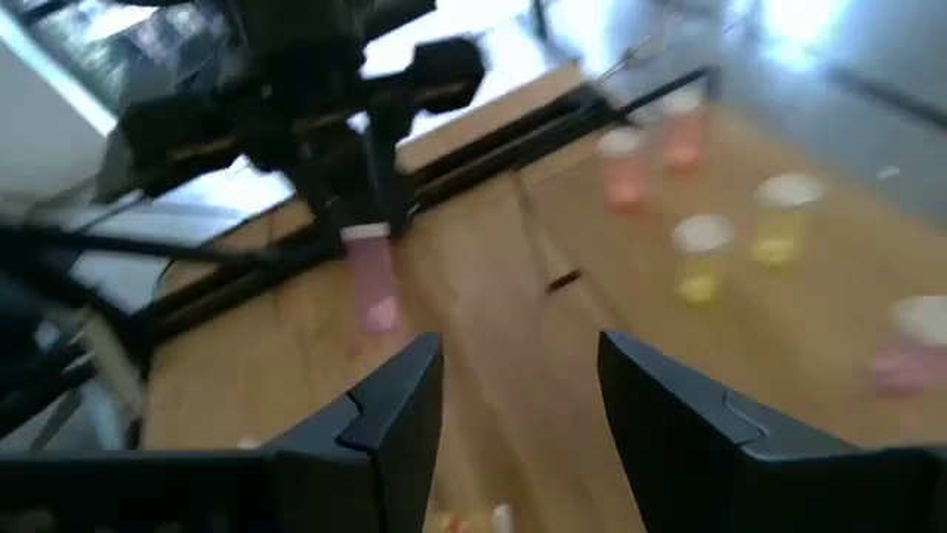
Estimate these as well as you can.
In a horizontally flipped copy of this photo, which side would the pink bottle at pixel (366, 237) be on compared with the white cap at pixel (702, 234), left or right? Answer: Right
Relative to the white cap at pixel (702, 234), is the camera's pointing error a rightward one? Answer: No
